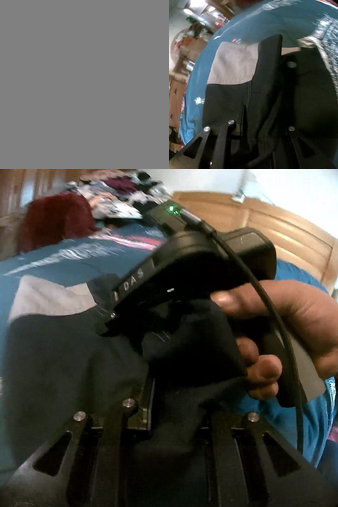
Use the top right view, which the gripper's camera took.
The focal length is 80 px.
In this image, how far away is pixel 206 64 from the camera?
436 millimetres

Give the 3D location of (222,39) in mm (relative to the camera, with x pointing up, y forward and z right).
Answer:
(303, 448, -201)

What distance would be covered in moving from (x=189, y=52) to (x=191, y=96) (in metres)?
1.352

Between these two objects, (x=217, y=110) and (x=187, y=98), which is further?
(x=187, y=98)

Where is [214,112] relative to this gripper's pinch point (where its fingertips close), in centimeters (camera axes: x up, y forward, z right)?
(-1.8, 2.1, -7.7)

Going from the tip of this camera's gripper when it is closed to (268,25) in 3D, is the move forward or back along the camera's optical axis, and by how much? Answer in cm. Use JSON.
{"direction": "forward", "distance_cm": 10.3}

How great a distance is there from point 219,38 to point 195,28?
1675 millimetres

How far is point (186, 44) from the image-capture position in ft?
3.489

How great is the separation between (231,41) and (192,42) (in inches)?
63.19

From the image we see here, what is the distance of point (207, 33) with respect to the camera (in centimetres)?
149.6

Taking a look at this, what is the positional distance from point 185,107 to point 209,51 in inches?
20.78

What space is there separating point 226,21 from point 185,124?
4138 mm

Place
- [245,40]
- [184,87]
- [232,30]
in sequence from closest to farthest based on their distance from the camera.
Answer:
1. [245,40]
2. [232,30]
3. [184,87]

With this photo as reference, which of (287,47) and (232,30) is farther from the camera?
(232,30)

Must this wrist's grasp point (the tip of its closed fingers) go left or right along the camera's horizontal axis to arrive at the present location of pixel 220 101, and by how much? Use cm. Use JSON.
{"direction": "left", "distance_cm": 6.7}

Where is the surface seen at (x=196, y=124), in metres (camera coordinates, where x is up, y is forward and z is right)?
(-0.198, 0.287, -0.285)

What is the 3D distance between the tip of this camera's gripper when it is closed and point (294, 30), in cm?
22.0

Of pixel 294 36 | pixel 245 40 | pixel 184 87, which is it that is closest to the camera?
pixel 294 36

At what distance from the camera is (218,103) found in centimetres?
15.8

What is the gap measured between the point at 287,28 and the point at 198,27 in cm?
221.3

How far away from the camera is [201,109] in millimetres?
293

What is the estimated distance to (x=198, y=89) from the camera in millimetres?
387

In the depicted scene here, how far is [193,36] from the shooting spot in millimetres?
1221

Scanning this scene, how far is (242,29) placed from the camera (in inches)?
13.30

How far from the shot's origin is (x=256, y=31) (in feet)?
0.836

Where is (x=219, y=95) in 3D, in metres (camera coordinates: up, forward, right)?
(-0.026, 0.168, -0.078)

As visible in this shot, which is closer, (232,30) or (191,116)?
(191,116)
